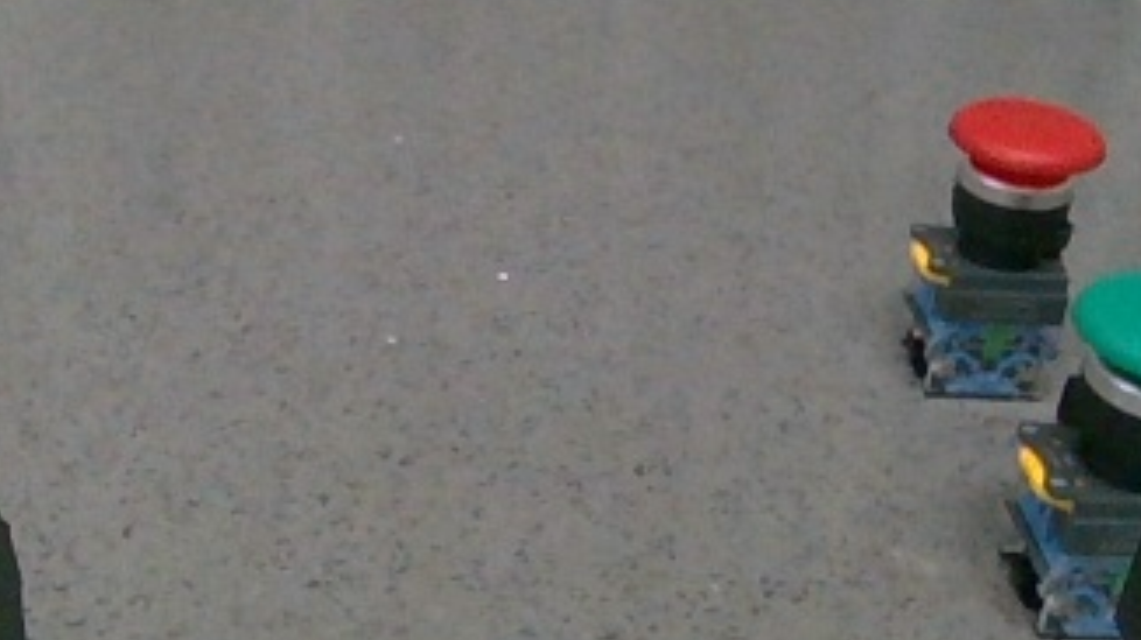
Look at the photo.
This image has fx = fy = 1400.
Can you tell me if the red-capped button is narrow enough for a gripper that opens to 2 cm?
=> nope
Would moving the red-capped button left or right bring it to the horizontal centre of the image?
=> left
